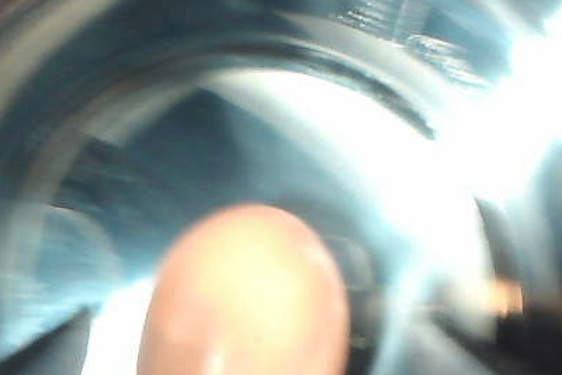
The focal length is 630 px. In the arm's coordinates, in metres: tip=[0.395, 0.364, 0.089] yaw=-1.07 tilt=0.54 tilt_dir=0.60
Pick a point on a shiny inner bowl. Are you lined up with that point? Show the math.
Shiny inner bowl: pixel (56, 142)
Where the gripper would land: (263, 318)
Offset right in the image ≈ -0.060 m
Offset up in the image ≈ 0.047 m
Image right, in the arm's axes = (cos(yaw), sin(yaw)) = (cos(-1.07), sin(-1.07)) = (0.480, -0.877)
Image up, in the arm's axes = (-sin(yaw), cos(yaw)) = (0.877, 0.480)
Move = offset right × image right + offset up × image up = -0.060 × (0.480, -0.877) + 0.047 × (0.877, 0.480) = (0.012, 0.075) m
New position = tip + move = (0.395, 0.364) + (0.012, 0.075) = (0.407, 0.439) m
Length of the move = √(0.012² + 0.075²) = 0.076 m
Lined up (within 0.02 m)? 0.076 ≥ 0.02, so no
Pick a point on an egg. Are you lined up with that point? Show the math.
Egg: pixel (243, 349)
Where the gripper would land: (263, 318)
Offset right in the image ≈ -0.003 m
Offset up in the image ≈ -0.005 m
Image right, in the arm's axes = (cos(yaw), sin(yaw)) = (cos(-1.07), sin(-1.07)) = (0.480, -0.877)
Image up, in the arm's axes = (-sin(yaw), cos(yaw)) = (0.877, 0.480)
Move = offset right × image right + offset up × image up = -0.003 × (0.480, -0.877) + (-0.005) × (0.877, 0.480) = (-0.006, 0.000) m
New position = tip + move = (0.395, 0.364) + (-0.006, 0.000) = (0.389, 0.364) m
Length of the move = √((-0.006)² + 0.000²) = 0.006 m
Lined up (within 0.02 m)? 0.006 < 0.02, so yes
